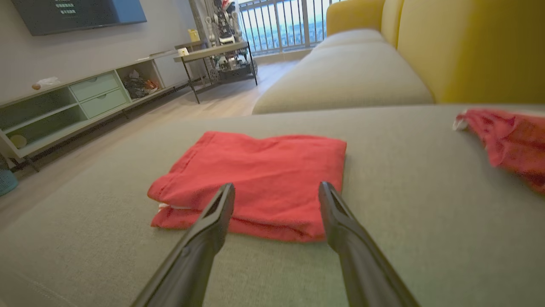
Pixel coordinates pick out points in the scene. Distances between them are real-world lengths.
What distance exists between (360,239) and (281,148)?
0.189 meters

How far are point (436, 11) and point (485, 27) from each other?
1.010ft

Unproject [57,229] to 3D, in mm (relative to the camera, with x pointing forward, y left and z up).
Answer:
(299, 321, -88)

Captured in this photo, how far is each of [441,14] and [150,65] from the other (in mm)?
2690

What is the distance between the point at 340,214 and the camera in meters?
0.084

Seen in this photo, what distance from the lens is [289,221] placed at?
190 millimetres

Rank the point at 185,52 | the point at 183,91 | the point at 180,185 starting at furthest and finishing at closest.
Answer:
the point at 183,91 → the point at 185,52 → the point at 180,185

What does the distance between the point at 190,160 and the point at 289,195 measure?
153 mm

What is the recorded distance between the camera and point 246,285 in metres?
0.186

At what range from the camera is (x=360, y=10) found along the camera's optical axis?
88.56 inches

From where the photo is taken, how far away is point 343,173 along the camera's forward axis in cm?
25.9

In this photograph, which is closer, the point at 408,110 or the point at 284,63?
the point at 408,110

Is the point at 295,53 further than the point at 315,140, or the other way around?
the point at 295,53

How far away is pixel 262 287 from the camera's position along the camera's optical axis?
0.181 metres

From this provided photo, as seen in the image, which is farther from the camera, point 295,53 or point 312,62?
point 295,53

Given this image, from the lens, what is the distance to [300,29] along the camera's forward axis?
3536 millimetres

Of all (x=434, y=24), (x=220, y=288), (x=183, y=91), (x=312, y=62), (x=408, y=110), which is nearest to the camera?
(x=220, y=288)

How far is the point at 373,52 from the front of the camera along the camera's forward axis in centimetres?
102.0

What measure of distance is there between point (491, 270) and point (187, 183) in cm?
29.1

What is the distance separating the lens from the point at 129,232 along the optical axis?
0.261 meters

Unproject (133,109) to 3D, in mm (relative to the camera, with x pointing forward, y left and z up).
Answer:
(2533, 1695, 740)

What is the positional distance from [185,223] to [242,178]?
0.084m

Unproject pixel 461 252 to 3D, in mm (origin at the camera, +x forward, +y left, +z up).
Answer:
(164, -152, -66)
